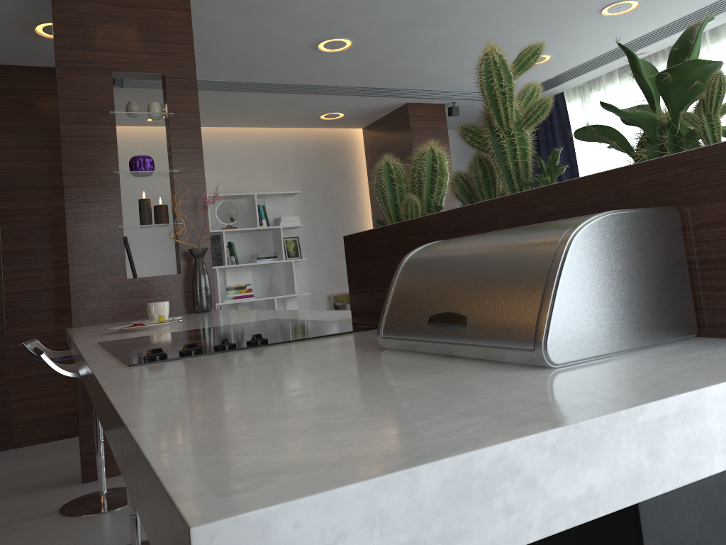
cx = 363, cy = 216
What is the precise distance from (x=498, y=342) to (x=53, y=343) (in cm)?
424

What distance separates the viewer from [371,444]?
397 millimetres

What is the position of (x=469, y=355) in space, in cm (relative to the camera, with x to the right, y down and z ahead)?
(12, 16, 70)

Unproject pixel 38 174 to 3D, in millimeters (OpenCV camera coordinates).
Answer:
(-2222, -290, 4290)

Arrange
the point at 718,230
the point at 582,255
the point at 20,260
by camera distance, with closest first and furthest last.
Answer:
the point at 582,255, the point at 718,230, the point at 20,260

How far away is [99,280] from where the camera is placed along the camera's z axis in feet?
10.6

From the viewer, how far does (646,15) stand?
4671 mm

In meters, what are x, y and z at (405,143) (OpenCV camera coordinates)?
(0.44, -0.75, 6.43)

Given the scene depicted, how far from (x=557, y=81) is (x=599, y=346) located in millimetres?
5973

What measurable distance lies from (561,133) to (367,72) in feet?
8.45

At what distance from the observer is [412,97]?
6.18 m

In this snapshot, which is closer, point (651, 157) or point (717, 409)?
point (717, 409)

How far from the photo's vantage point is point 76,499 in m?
2.79

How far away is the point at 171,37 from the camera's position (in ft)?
11.7

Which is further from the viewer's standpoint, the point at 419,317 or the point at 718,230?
the point at 419,317

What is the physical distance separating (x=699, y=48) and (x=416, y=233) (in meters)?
0.58

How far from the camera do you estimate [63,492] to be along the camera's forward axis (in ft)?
9.70

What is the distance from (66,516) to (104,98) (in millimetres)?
2023

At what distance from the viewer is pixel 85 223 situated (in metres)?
3.23

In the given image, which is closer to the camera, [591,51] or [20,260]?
[20,260]

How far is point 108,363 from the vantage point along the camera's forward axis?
110cm

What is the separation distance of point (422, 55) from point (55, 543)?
4.01 metres

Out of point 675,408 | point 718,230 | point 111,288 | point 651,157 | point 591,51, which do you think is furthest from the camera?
point 591,51
